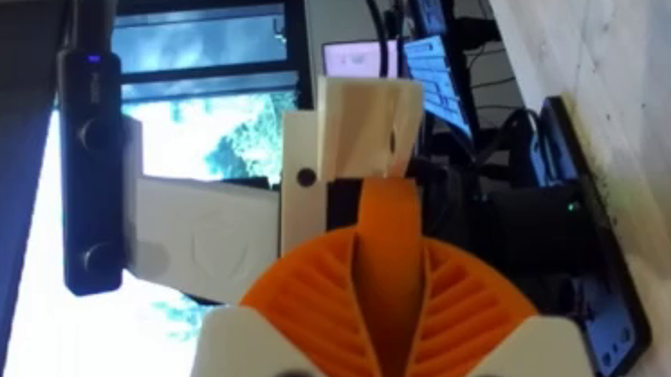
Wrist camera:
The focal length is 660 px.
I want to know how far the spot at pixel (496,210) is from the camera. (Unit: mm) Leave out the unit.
440

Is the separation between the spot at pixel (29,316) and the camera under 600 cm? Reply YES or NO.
YES.

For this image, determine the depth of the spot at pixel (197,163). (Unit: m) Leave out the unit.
3.397

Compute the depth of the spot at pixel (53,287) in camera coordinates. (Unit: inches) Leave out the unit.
107.3

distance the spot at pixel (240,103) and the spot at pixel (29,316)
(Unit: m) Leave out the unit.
1.461

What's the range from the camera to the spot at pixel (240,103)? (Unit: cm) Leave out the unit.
351.3

